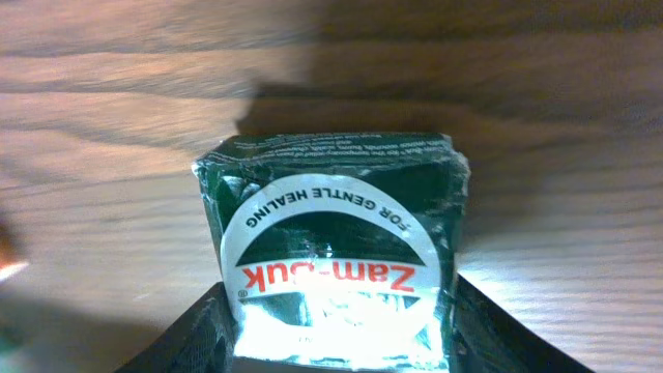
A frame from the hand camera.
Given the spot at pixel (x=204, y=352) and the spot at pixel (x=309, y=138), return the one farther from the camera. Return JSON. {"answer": "spot at pixel (x=309, y=138)"}
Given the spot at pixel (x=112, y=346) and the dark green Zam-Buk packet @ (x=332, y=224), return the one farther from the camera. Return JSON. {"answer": "spot at pixel (x=112, y=346)"}
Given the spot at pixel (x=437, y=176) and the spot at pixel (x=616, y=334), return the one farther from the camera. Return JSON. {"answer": "spot at pixel (x=616, y=334)"}
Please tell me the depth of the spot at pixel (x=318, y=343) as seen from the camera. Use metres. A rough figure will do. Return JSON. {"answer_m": 0.08}
